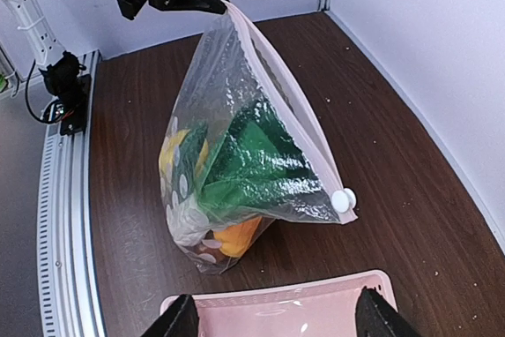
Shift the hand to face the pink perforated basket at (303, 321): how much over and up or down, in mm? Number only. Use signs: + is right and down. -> [41, 300]
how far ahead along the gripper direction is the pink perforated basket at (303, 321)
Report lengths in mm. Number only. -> 189
